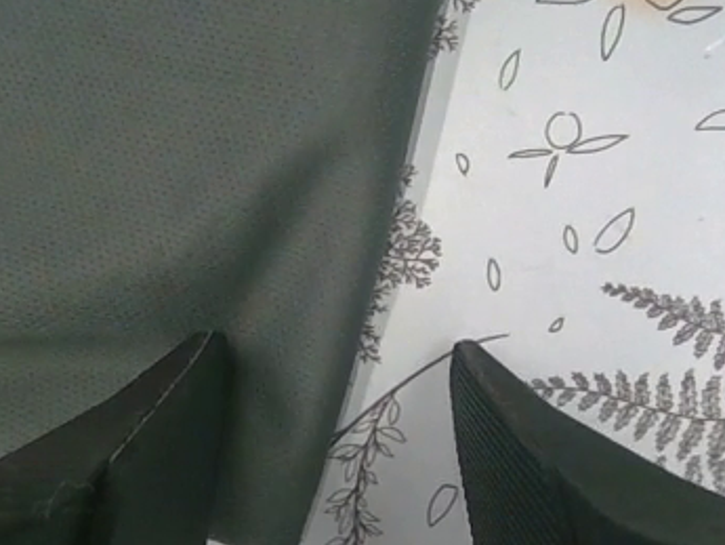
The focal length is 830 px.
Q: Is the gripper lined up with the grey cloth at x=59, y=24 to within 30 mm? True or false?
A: False
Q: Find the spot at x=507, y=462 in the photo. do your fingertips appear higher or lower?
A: Higher
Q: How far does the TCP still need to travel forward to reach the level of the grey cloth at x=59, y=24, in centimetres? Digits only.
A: 5.4
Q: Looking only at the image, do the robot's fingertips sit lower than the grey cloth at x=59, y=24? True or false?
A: True
